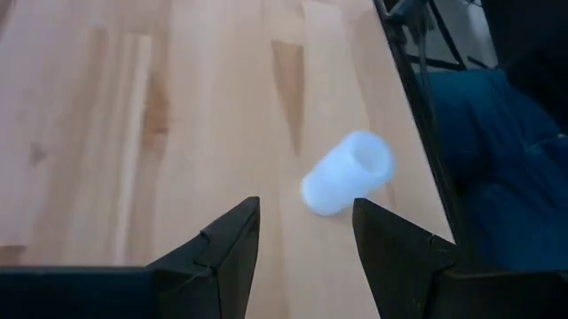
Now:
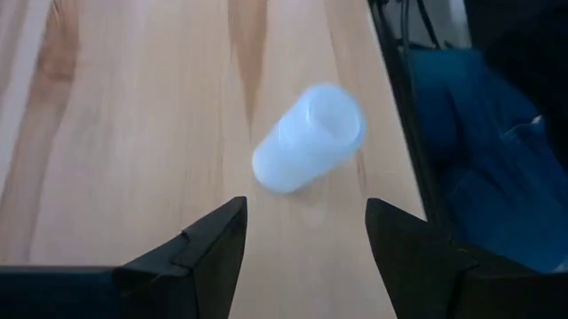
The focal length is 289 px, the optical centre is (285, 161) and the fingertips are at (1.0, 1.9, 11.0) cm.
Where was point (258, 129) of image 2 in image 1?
[305, 161]
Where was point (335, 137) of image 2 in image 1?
[370, 171]
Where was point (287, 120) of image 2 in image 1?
[332, 157]
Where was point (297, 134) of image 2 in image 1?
[341, 168]
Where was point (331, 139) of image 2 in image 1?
[366, 173]
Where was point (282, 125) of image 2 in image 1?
[328, 160]
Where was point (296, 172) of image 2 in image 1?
[337, 196]
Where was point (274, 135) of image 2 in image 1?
[321, 167]
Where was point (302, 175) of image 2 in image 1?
[342, 199]
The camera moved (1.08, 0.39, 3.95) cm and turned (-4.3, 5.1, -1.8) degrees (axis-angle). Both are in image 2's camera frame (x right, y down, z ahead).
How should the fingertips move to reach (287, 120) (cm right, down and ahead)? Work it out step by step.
Match in image 1: (332, 157)
Lens distortion: small
With the camera's turn undone = (332, 157) rotated by (4.3, -5.1, 1.8) degrees = (306, 136)
Parallax in x = 306 - 287 = 19 px
Pixels from centre = 306 - 285 = 21 px
Depth = (focal length * move right - pixels from centre * move ahead) / parallax = (289 * 1.08 - 21 * 3.95) / 19 = (312.12 - 82.95) / 19 = 229.17 / 19 = 12.1 cm
Right of the camera = (x - centre x) * depth / focal length = (287 - 285) * 12.1 / 289 = 0.1 cm
Down from the camera = (y - centre y) * depth / focal length = (120 - 161) * 12.1 / 289 = -1.7 cm
From the fingertips = (right, down, depth) - fingertips = (0.1, -1.7, 12.1) - (1.0, 1.9, 11.0) = (-0.9, -3.6, 1.1) cm
Between the fingers? no
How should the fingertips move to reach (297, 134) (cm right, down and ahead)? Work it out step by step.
Match in image 1: (341, 168)
Lens distortion: small
With the camera's turn undone = (341, 168) rotated by (4.3, -5.1, 1.8) degrees = (315, 148)
Parallax in x = 315 - 297 = 18 px
Pixels from centre = 315 - 285 = 30 px
Depth = (focal length * move right - pixels from centre * move ahead) / parallax = (289 * 1.08 - 30 * 3.95) / 18 = (312.12 - 118.5) / 18 = 193.62 / 18 = 10.8 cm
Right of the camera = (x - centre x) * depth / focal length = (297 - 285) * 10.8 / 289 = 0.4 cm
Down from the camera = (y - centre y) * depth / focal length = (134 - 161) * 10.8 / 289 = -1.0 cm
From the fingertips = (right, down, depth) - fingertips = (0.4, -1.0, 10.8) - (1.0, 1.9, 11.0) = (-0.6, -2.9, -0.2) cm
Between the fingers? no
